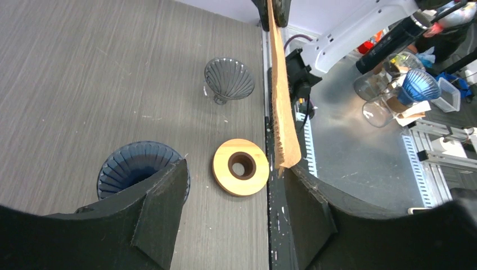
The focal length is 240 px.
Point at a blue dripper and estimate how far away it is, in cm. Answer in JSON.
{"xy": [132, 165], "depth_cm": 29.3}
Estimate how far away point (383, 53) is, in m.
0.73
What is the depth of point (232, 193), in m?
0.47
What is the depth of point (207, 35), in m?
0.66
